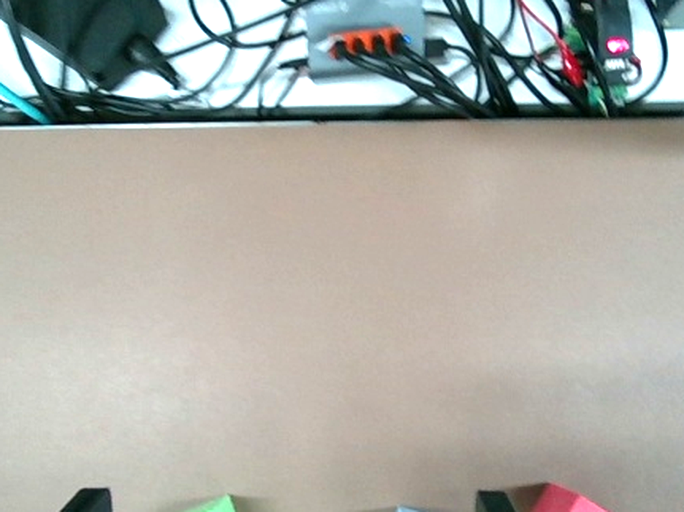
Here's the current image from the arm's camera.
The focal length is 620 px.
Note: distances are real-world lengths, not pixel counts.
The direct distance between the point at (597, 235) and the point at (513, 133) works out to 0.105 m.
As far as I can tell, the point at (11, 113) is 0.516 m from the camera.
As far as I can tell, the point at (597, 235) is 0.488 m from the camera.
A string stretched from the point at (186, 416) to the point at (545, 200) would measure 0.325 m.
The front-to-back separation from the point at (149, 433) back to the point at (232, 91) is 0.069 m.
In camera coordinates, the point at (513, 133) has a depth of 0.505 m.
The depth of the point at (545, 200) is 0.493 m.
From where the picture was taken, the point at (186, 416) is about 0.452 m away.
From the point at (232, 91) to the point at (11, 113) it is 0.187 m.
